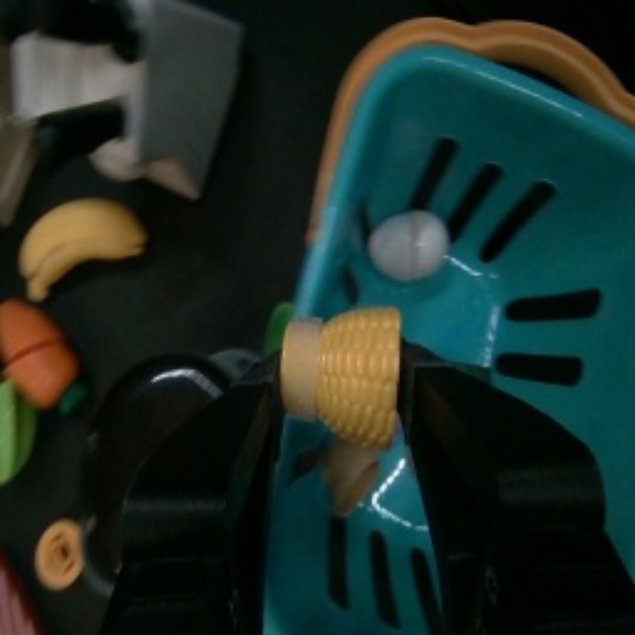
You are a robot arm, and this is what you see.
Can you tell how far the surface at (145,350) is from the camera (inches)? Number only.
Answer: 11.7
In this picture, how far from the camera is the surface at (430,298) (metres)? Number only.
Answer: 0.283
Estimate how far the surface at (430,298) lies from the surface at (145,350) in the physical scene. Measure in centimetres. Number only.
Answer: 21.6
